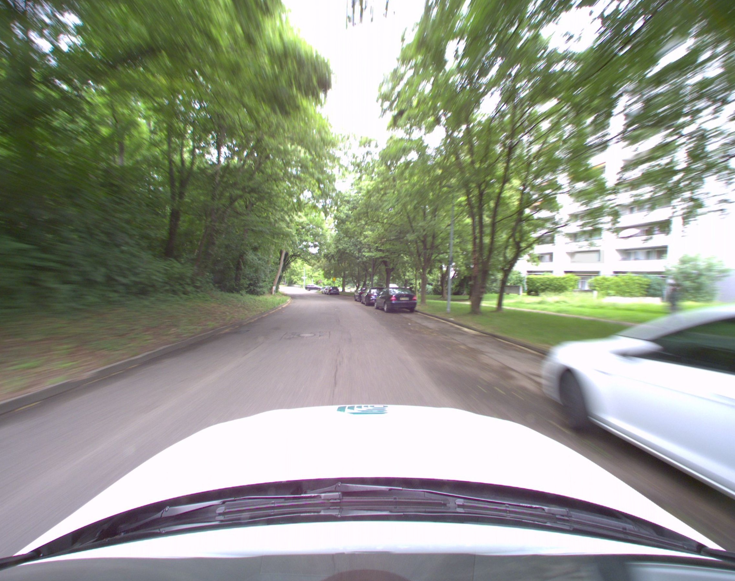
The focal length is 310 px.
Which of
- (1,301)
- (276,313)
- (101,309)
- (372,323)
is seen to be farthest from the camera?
(276,313)

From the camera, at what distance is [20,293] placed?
20.6ft

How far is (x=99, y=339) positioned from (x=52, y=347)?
106 cm

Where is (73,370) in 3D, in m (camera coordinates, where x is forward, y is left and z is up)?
(5.12, 4.90, -1.31)

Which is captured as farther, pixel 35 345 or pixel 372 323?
pixel 372 323

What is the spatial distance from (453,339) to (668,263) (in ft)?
100

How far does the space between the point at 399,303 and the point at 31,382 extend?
1424cm

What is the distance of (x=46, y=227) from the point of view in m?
8.82

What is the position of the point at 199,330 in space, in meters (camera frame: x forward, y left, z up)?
(9.59, 5.20, -1.22)

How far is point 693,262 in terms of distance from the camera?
26.6m

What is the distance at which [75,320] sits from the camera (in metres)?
6.93

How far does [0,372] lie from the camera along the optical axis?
4468 mm

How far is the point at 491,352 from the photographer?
23.2 ft

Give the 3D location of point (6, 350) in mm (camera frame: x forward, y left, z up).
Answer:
(4980, 5897, -970)

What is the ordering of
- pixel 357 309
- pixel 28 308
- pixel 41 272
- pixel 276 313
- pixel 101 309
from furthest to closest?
pixel 357 309
pixel 276 313
pixel 101 309
pixel 41 272
pixel 28 308

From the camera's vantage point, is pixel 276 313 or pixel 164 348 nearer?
pixel 164 348

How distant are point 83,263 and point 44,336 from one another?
117 inches

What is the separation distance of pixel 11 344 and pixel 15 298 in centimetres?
168

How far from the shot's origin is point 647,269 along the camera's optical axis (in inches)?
1379

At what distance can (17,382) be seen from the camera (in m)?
4.32

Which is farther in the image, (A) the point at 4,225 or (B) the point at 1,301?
(A) the point at 4,225

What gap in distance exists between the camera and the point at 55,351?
5535mm

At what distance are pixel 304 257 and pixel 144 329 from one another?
4624 cm
